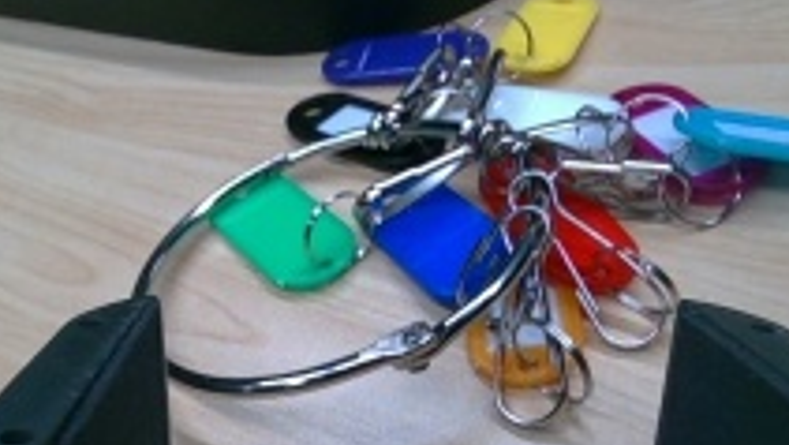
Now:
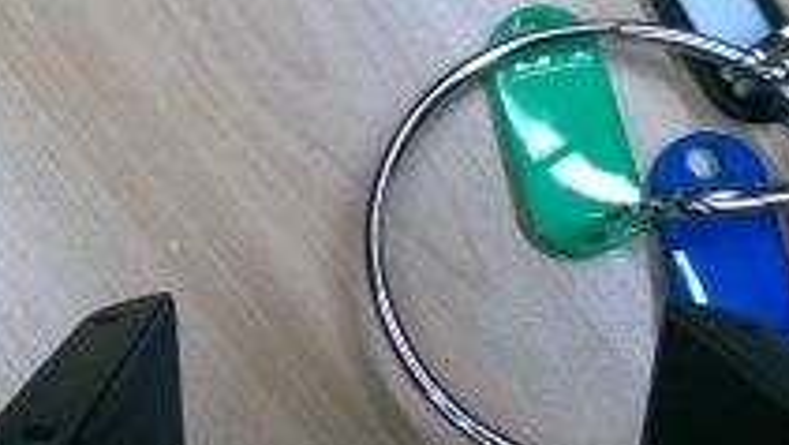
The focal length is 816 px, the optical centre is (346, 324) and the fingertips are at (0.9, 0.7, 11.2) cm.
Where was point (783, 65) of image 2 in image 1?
[400, 115]
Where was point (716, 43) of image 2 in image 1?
[350, 133]
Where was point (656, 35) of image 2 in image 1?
[311, 150]
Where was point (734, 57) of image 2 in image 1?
[366, 131]
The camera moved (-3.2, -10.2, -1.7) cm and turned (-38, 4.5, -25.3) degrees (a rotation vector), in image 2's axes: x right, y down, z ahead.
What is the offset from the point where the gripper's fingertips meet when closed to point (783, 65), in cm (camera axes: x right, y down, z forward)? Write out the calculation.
In image 1: (400, 115)
Lens distortion: small
Corrected for the turn = (400, 115) rotated by (38, -4.5, 25.3) degrees = (640, -631)
Shift in y = -631 − 65 = -696 px
Pixels from centre = -631 − 324 = -955 px
Depth = (focal length × move down − pixels from centre × move ahead) ÷ shift = (816 × (-10.2) − (-955) × (-1.7)) ÷ (-696) = (-8323.2 − 1623.5) ÷ (-696) = -9946.7 ÷ (-696) = 14.3 cm
Right of the camera = (x − centre x) × depth ÷ focal length = (783 − 346) × 14.3 ÷ 816 = 7.7 cm
Down from the camera = (y − centre y) × depth ÷ focal length = (65 − 324) × 14.3 ÷ 816 = -4.5 cm
Offset = (right, down, depth) − fingertips = (7.7, -4.5, 14.3) − (0.9, 0.7, 11.2) = (6.8, -5.2, 3.1) cm
Between the fingers? no
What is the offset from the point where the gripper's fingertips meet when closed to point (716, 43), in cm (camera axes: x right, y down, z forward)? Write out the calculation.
In image 1: (350, 133)
Lens distortion: small
Corrected for the turn = (350, 133) rotated by (38, -4.5, 25.3) degrees = (560, -640)
Shift in y = -640 − 43 = -683 px
Pixels from centre = -640 − 324 = -964 px
Depth = (focal length × move down − pixels from centre × move ahead) ÷ shift = (816 × (-10.2) − (-964) × (-1.7)) ÷ (-683) = (-8323.2 − 1638.8) ÷ (-683) = -9962 ÷ (-683) = 14.6 cm
Right of the camera = (x − centre x) × depth ÷ focal length = (716 − 346) × 14.6 ÷ 816 = 6.6 cm
Down from the camera = (y − centre y) × depth ÷ focal length = (43 − 324) × 14.6 ÷ 816 = -5.0 cm
Offset = (right, down, depth) − fingertips = (6.6, -5.0, 14.6) − (0.9, 0.7, 11.2) = (5.7, -5.7, 3.4) cm
Between the fingers? no
